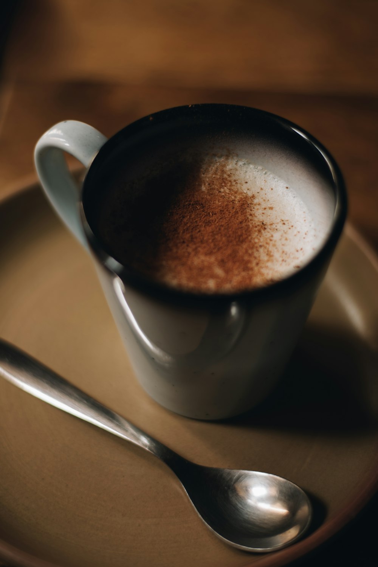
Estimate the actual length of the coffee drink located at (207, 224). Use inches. 2.8 inches.
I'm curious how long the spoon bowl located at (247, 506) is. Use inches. 1.7 inches.
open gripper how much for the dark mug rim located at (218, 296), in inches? 2.9 inches.
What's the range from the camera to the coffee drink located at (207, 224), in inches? 9.8 inches.
